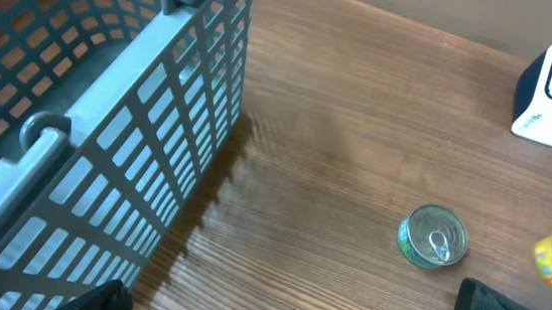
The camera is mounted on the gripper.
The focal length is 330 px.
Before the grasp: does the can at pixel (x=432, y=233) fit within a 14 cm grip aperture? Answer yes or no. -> yes
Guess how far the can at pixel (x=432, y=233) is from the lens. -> about 39 cm
